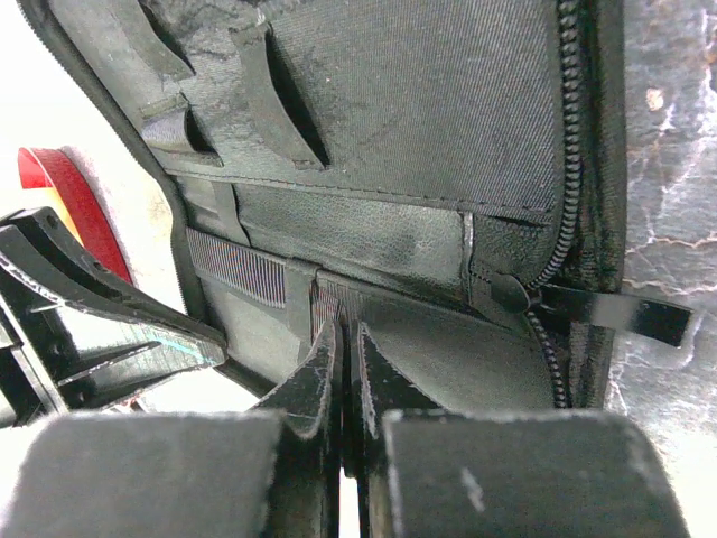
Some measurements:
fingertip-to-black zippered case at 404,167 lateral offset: 16 millimetres to the right
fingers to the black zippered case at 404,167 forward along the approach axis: 23 millimetres
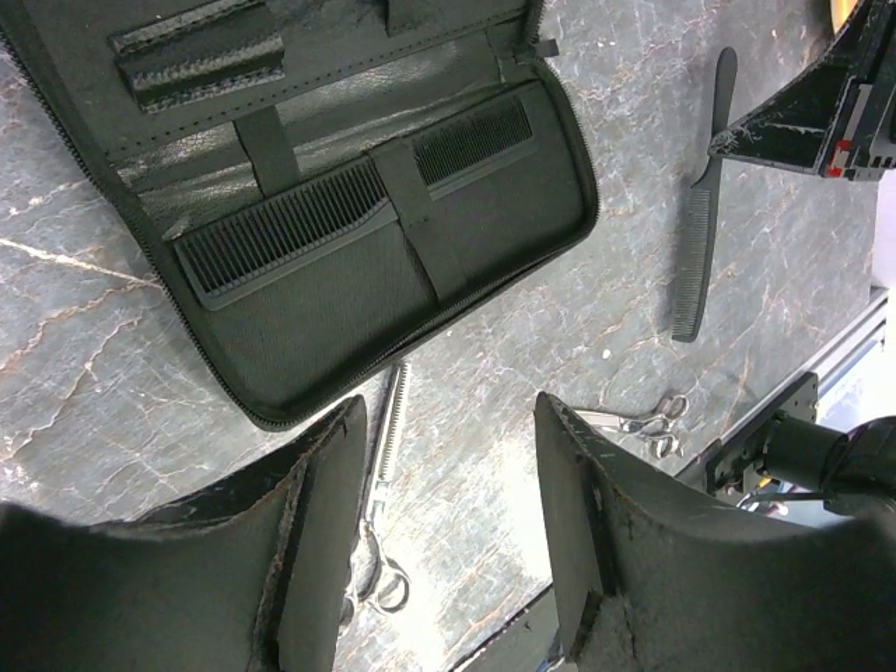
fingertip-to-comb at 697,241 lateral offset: 187 millimetres to the right
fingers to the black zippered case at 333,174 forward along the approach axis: 122 millimetres
